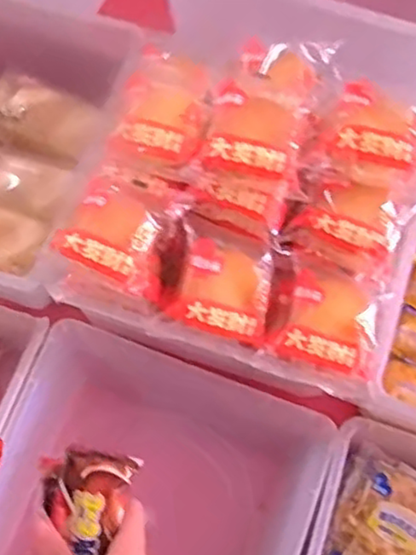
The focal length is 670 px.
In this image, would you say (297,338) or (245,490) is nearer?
(297,338)

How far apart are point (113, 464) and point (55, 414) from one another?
1.119ft

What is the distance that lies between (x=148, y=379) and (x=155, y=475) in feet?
0.37

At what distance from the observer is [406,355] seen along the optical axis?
0.68 metres

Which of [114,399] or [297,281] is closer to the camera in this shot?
[297,281]

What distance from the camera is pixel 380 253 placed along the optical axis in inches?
22.11

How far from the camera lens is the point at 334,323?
560 millimetres

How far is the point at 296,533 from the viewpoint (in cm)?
61.8

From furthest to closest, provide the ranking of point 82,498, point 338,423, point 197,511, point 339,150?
1. point 197,511
2. point 338,423
3. point 339,150
4. point 82,498

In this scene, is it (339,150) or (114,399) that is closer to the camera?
(339,150)

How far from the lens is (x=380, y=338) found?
0.59m

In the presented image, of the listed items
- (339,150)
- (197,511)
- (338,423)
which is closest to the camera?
(339,150)

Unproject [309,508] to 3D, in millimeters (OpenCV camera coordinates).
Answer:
(95, 216, 619)

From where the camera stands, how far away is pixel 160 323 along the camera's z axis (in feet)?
1.86

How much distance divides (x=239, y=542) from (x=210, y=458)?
0.10 m

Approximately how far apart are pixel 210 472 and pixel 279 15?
46.5cm

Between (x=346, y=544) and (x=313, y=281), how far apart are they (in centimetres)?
29.3

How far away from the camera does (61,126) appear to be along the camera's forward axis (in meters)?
0.74

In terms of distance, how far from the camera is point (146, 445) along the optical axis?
760mm

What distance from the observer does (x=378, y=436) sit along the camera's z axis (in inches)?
25.87

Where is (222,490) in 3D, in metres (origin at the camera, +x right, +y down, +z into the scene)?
(0.016, 0.236, 0.730)

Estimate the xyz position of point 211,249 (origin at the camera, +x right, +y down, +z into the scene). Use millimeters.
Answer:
(3, -23, 570)

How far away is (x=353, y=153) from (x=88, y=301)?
0.825ft
